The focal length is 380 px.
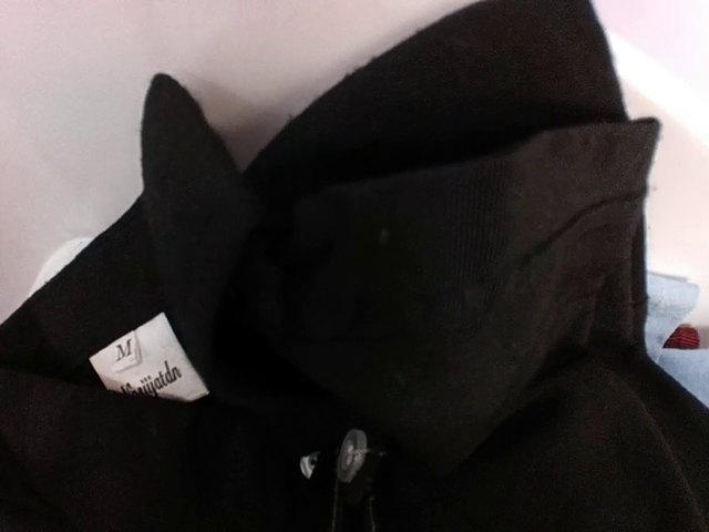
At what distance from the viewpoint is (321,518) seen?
0.058 meters

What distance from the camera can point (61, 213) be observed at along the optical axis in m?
0.132
